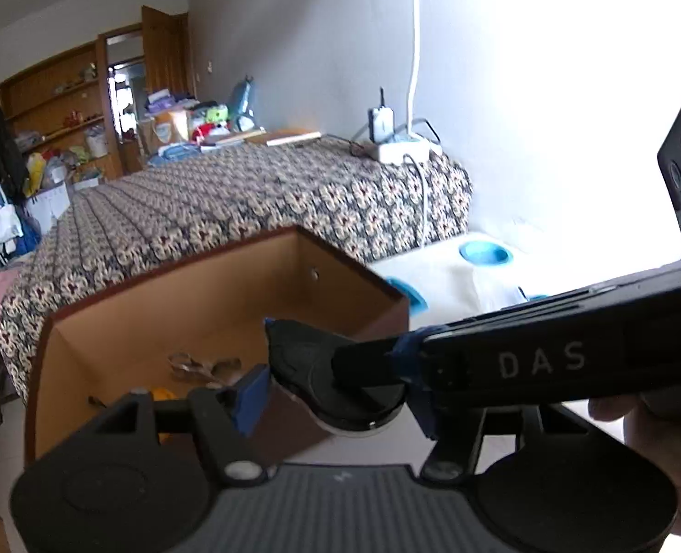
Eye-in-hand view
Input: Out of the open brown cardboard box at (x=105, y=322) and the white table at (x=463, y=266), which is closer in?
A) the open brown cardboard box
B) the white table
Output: A)
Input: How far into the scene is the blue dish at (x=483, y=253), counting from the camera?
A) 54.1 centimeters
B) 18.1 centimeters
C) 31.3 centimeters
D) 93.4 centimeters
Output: A)
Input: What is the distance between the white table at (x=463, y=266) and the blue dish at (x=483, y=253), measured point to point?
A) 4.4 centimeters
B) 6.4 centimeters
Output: B)
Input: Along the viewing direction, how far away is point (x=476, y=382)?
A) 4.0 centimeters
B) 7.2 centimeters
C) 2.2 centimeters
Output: B)
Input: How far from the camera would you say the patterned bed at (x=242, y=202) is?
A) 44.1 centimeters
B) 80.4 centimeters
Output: A)
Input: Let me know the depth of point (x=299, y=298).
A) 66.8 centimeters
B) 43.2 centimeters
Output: B)
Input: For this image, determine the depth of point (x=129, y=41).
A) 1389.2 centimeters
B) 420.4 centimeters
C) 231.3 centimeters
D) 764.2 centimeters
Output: C)
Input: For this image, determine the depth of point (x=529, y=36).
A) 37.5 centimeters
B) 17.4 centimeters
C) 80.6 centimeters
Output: A)
